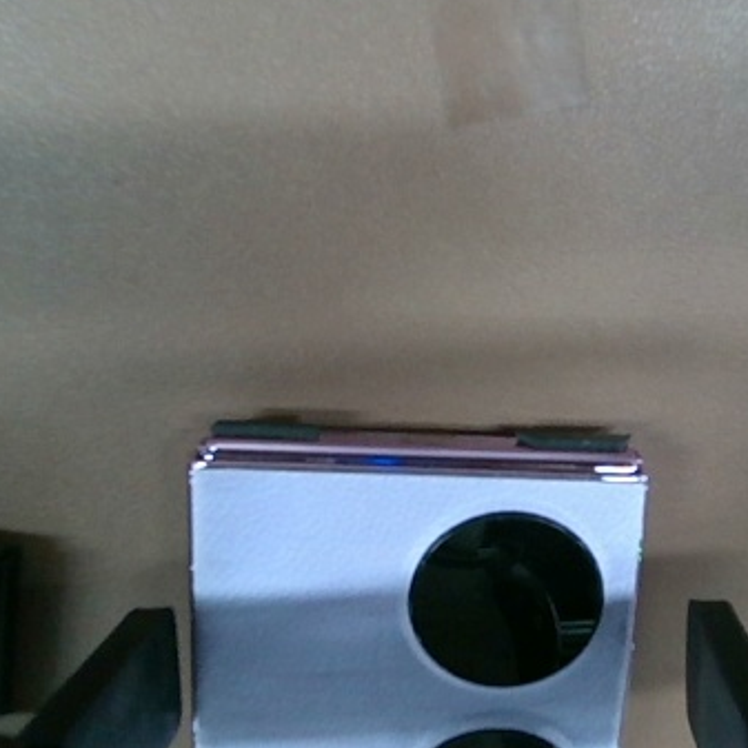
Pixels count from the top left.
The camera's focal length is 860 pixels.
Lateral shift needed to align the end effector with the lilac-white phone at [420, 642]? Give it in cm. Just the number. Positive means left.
+0.1
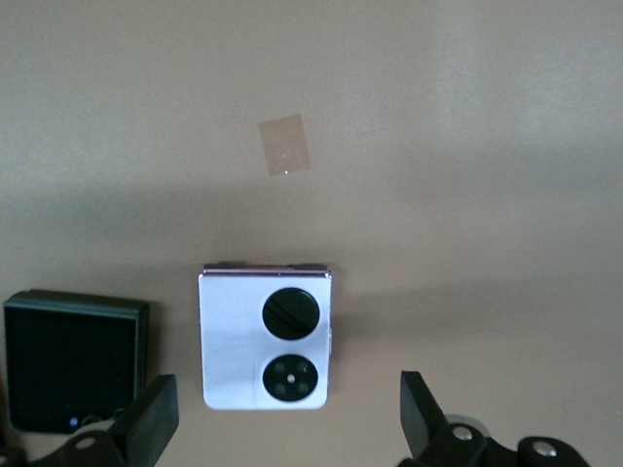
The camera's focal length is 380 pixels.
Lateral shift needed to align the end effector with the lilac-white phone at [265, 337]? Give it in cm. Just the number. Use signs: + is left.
+1.8
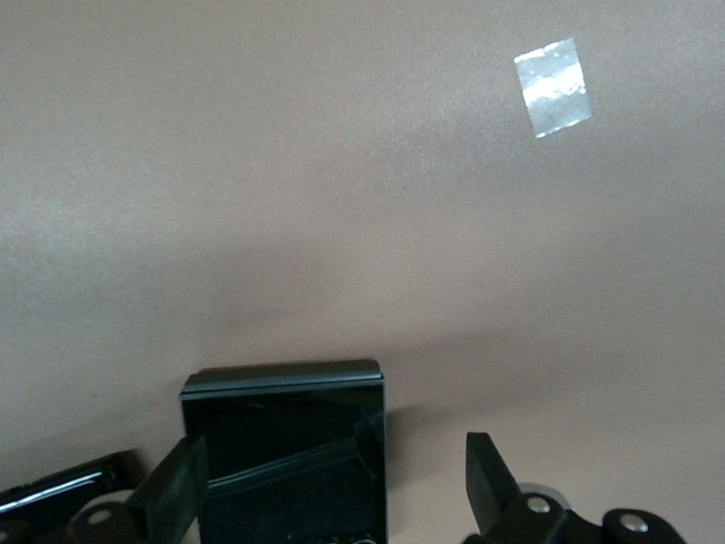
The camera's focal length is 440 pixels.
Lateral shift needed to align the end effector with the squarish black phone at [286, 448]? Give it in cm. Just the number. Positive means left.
+1.9
